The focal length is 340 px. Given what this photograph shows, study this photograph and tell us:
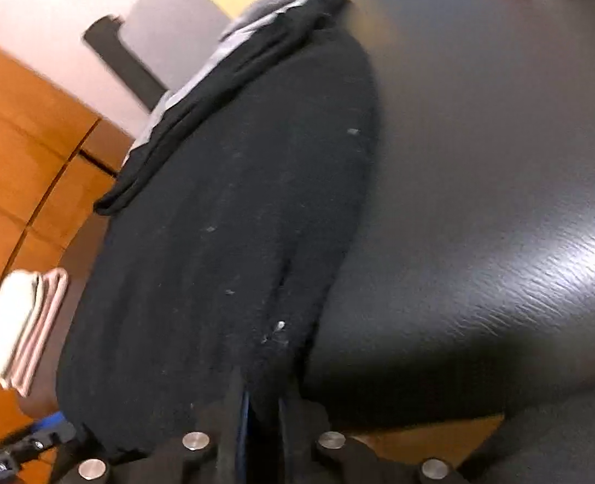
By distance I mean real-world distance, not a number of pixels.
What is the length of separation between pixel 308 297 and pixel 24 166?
56.67 inches

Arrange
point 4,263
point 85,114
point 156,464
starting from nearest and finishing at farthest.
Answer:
point 156,464, point 4,263, point 85,114

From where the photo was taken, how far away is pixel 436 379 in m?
0.09

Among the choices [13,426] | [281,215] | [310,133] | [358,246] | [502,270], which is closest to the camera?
[502,270]

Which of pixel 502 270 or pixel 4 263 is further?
pixel 4 263

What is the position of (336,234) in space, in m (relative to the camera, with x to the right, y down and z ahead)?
(0.015, -0.003, 0.128)

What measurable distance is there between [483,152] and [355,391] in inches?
3.83

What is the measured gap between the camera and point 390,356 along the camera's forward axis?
0.313ft

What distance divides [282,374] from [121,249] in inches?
11.04

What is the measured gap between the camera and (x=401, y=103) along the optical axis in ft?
0.53

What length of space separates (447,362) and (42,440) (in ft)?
1.00

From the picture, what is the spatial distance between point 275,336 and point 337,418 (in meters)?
0.04

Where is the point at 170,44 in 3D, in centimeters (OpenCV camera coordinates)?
(-40.9, -69.5, 96.6)

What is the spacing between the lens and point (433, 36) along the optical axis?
180 mm

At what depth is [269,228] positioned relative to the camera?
146mm

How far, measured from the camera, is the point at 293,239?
5.31 inches

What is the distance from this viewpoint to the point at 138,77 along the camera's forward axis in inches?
44.05

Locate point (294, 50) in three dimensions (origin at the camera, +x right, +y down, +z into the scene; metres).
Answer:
(0.001, -0.183, 0.286)

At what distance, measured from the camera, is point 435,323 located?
9.4 centimetres

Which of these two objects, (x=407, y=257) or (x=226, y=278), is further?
(x=226, y=278)

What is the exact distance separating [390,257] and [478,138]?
0.06m

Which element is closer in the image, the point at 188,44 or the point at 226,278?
the point at 226,278

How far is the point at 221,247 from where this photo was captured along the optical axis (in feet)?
0.55
